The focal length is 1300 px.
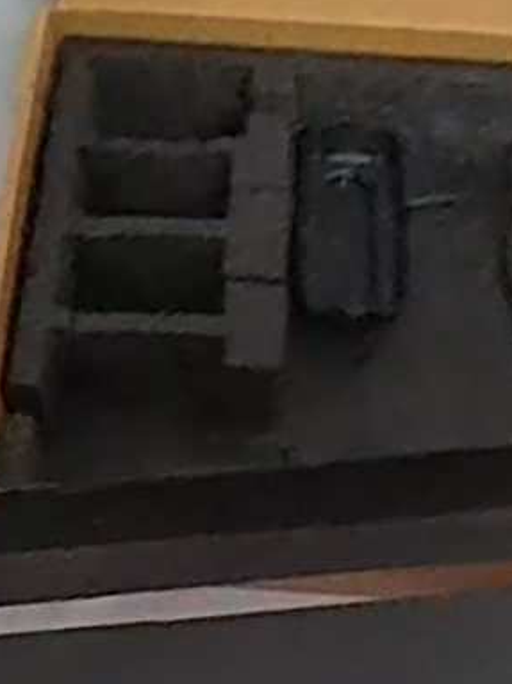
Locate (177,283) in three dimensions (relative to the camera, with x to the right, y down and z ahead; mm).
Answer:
(-34, -25, 572)

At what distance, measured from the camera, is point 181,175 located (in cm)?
60.4

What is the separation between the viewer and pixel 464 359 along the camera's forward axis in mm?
617

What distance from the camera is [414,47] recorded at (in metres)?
0.647

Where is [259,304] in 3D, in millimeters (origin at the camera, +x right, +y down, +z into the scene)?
(1, -16, 558)

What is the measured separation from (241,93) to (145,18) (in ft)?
0.189

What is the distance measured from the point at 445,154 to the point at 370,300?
0.307 ft

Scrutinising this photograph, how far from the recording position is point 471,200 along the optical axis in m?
0.654

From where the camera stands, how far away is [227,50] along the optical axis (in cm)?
63.6

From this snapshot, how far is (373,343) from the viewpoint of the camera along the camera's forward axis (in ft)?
1.987

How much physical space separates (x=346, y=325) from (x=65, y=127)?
0.161 m

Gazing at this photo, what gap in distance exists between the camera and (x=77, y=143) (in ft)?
2.007

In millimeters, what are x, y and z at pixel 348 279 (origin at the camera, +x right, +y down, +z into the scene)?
(43, -29, 618)

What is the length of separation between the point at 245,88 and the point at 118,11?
0.070m

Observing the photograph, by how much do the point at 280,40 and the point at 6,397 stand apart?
0.769ft

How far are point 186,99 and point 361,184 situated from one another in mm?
94

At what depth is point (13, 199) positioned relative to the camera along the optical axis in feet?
1.899

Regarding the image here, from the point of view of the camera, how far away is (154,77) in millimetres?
636
